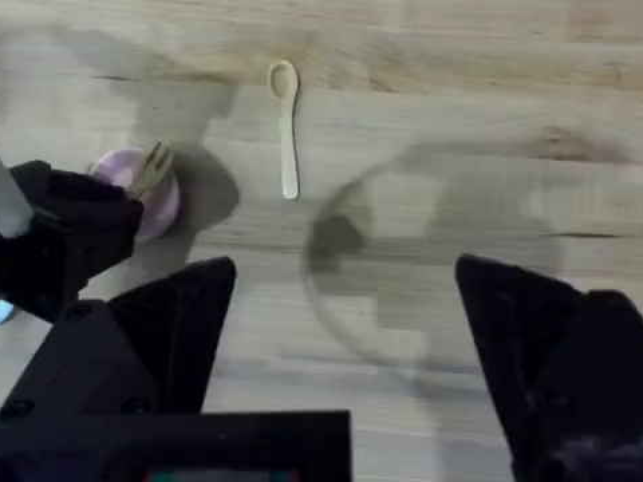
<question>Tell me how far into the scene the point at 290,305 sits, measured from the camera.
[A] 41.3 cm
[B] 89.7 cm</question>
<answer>A</answer>
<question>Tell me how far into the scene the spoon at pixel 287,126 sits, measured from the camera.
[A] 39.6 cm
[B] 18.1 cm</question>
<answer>A</answer>
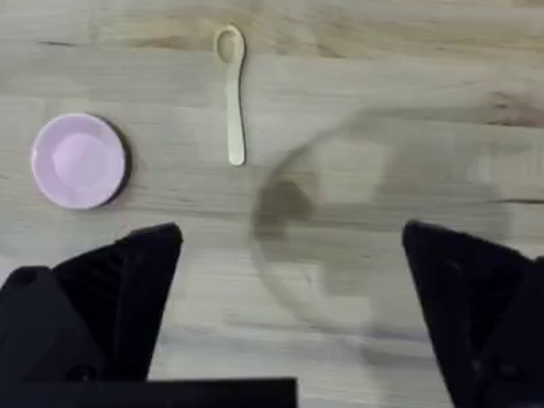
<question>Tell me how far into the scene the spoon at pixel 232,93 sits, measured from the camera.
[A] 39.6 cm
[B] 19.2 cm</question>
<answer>A</answer>
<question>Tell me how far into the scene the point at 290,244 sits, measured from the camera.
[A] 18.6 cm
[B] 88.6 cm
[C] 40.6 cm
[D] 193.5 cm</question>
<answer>C</answer>
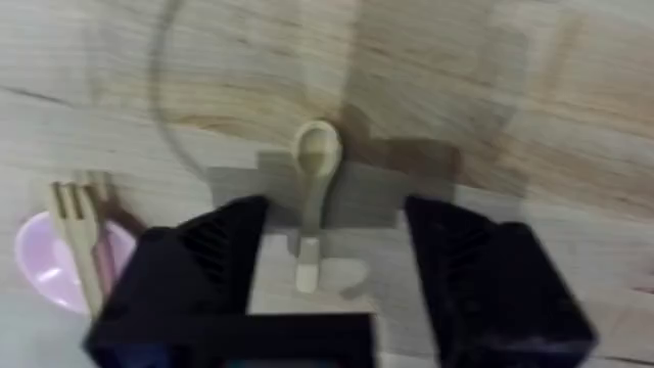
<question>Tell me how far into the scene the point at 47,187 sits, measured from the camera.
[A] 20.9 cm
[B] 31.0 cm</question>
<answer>A</answer>
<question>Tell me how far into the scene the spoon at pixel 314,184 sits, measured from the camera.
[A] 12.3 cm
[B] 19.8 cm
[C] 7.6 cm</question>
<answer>B</answer>
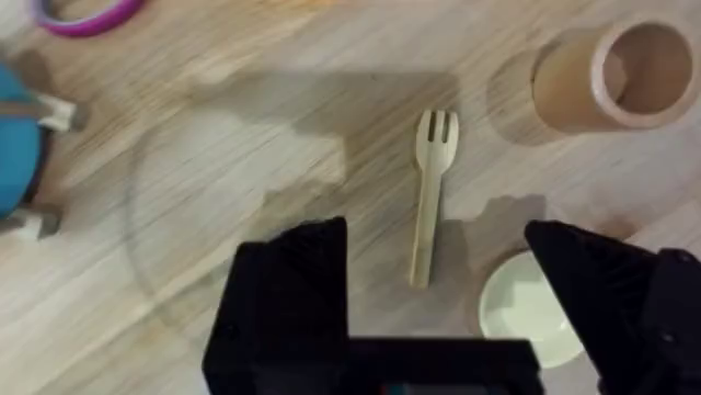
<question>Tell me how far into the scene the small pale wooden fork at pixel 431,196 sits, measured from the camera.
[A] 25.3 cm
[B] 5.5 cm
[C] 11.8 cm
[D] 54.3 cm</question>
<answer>A</answer>
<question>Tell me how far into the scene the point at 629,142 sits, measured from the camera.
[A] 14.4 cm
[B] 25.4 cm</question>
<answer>B</answer>
